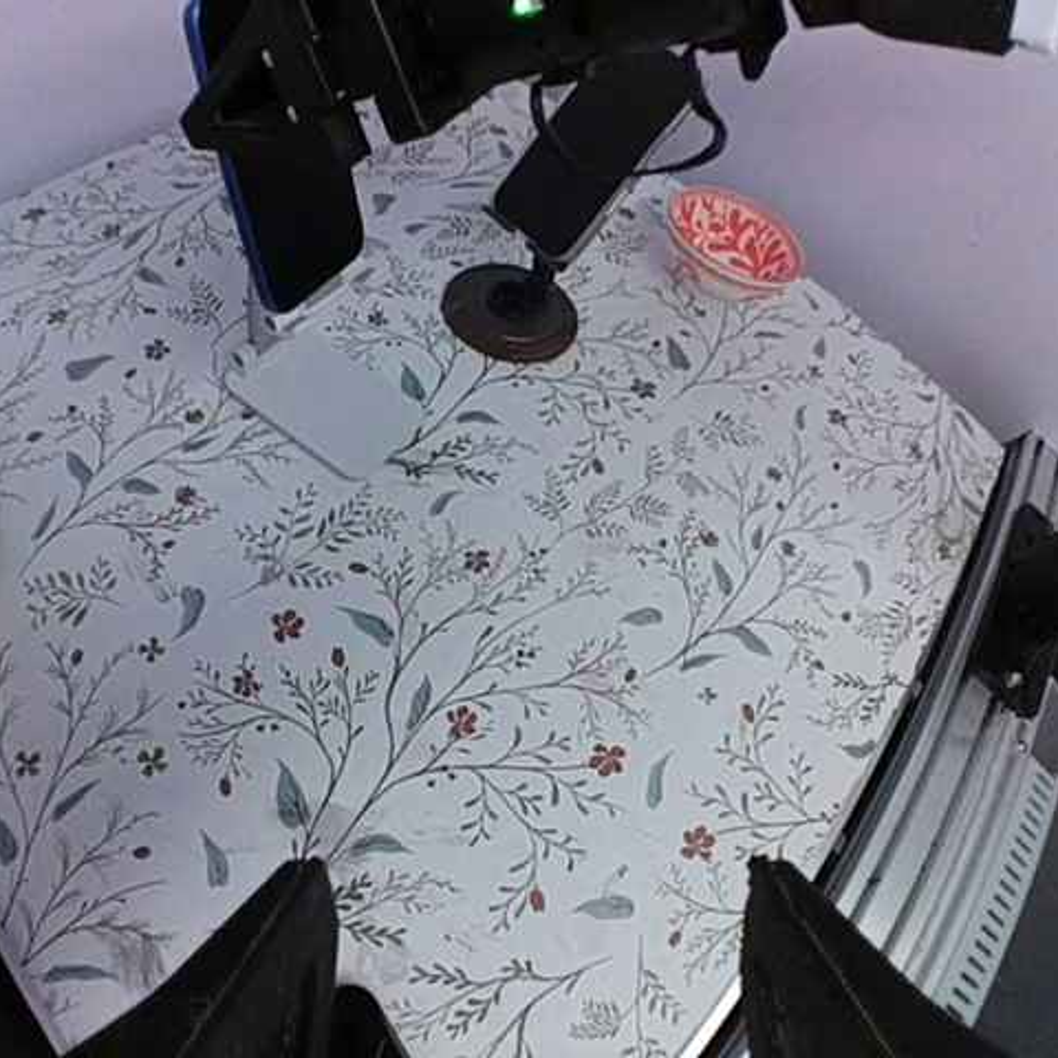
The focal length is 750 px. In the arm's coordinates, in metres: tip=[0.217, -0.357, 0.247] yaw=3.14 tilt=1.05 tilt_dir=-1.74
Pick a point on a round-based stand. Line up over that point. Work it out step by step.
Round-based stand: at (505, 309)
Spot straight below the gripper: (386, 933)
Error right in the image ≈ 0.042 m
Error up in the image ≈ 0.373 m
Image right, in the arm's axes = (cos(yaw), sin(yaw)) = (cos(3.14), sin(3.14)) = (-1.000, 0.002)
Image up, in the arm's axes = (-sin(yaw), cos(yaw)) = (-0.002, -1.000)
Move = error right · image right + error up · image up = 0.042 · (-1.000, 0.002) + 0.373 · (-0.002, -1.000) = (-0.043, -0.373) m
Target = tip + move = (0.217, -0.357) + (-0.043, -0.373) = (0.174, -0.730) m
Length of the move = √((-0.043)² + (-0.373)²) = 0.375 m
Lined up to begin with (within 0.02 m)? 0.375 ≥ 0.02, so no
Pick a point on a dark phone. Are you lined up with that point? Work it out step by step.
Dark phone: at (613, 120)
Spot straight below the gripper: (386, 933)
Error right in the image ≈ 0.071 m
Error up in the image ≈ 0.405 m
Image right, in the arm's axes = (cos(yaw), sin(yaw)) = (cos(3.14), sin(3.14)) = (-1.000, 0.002)
Image up, in the arm's axes = (-sin(yaw), cos(yaw)) = (-0.002, -1.000)
Move = error right · image right + error up · image up = 0.071 · (-1.000, 0.002) + 0.405 · (-0.002, -1.000) = (-0.072, -0.405) m
Target = tip + move = (0.217, -0.357) + (-0.072, -0.405) = (0.145, -0.762) m
Length of the move = √((-0.072)² + (-0.405)²) = 0.411 m
Lined up (within 0.02 m)? 0.411 ≥ 0.02, so no
